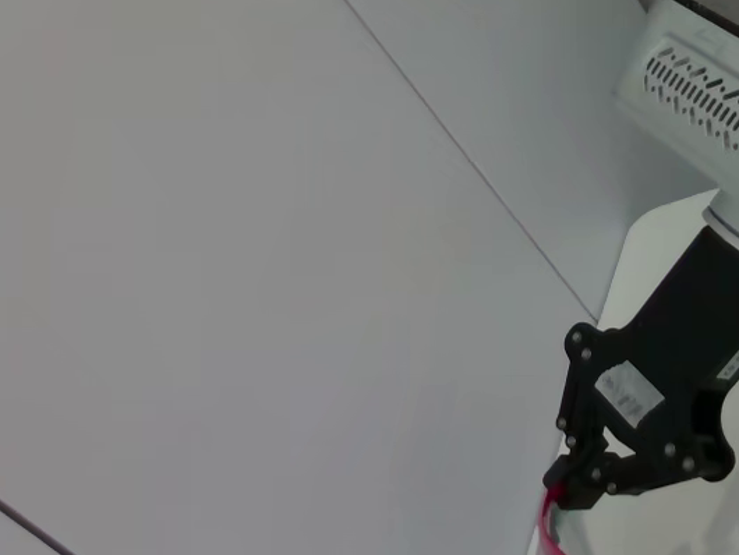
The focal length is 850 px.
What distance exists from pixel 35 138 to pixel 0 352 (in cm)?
10.5

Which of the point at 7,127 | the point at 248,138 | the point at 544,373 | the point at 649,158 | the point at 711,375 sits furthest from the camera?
the point at 649,158

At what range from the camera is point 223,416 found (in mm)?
447

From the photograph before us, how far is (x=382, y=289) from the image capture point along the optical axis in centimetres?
55.7

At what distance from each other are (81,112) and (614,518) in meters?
0.42

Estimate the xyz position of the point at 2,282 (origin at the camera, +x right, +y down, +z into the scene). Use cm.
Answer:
(-16.4, 0.2, 38.2)

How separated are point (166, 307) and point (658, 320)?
240 millimetres

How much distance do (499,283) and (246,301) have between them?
24.5 centimetres

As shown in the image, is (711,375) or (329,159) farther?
(329,159)

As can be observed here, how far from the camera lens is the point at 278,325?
487 mm

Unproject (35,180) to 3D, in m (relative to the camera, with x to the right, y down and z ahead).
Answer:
(-0.157, -0.046, 0.404)

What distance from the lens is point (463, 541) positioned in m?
0.55

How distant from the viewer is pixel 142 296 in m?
0.43

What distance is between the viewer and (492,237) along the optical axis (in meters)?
0.66

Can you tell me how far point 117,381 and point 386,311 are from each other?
0.20m

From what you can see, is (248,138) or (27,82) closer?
(27,82)

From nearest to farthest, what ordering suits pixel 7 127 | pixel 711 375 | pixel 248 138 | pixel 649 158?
pixel 711 375
pixel 7 127
pixel 248 138
pixel 649 158

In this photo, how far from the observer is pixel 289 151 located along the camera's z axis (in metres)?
0.53

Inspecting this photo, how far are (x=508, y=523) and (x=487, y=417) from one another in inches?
2.88

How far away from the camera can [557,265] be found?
716 millimetres

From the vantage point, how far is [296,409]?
1.581ft

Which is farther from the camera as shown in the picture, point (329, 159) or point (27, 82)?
point (329, 159)

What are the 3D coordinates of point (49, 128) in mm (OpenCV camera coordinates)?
(-155, -72, 415)
